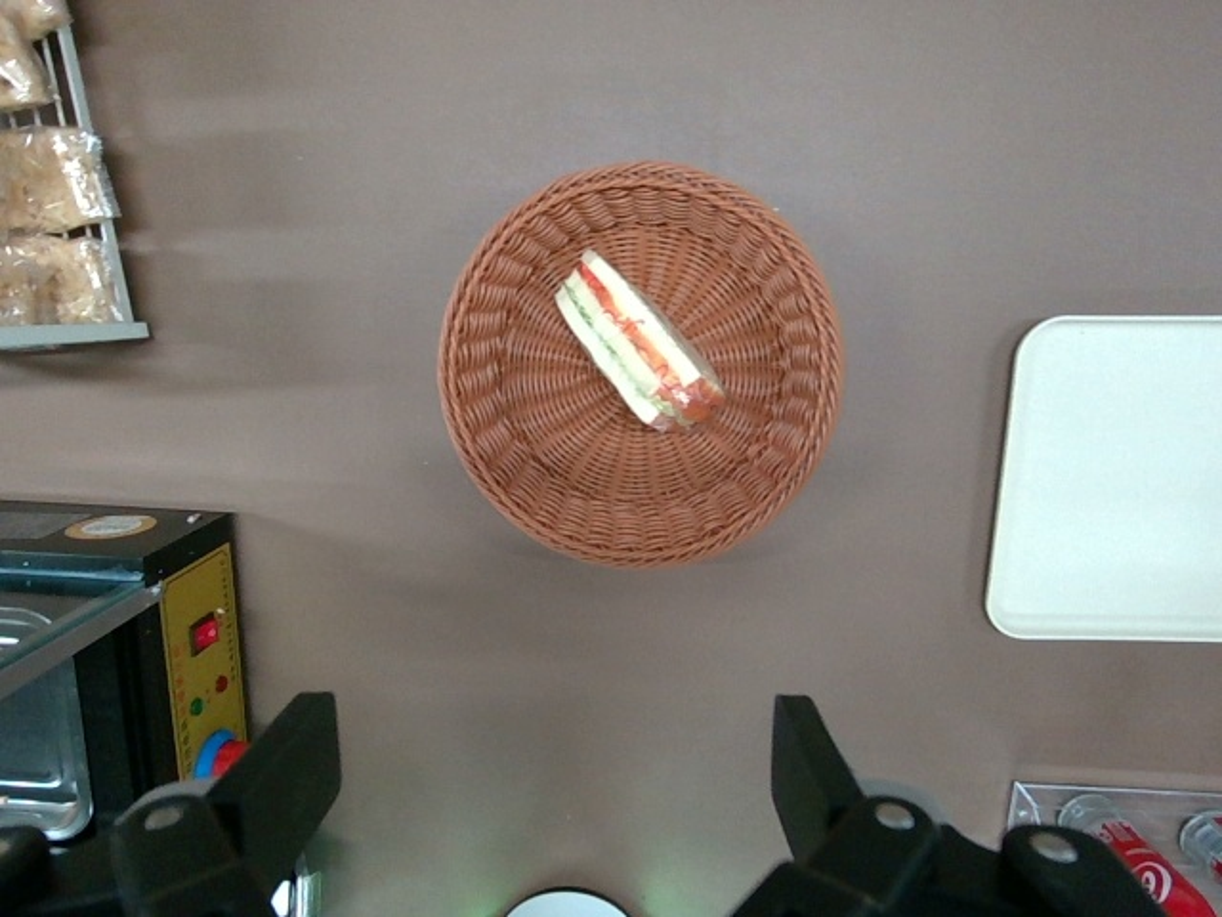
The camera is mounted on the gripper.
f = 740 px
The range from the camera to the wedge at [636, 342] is 484 mm.
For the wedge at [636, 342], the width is 52 mm.
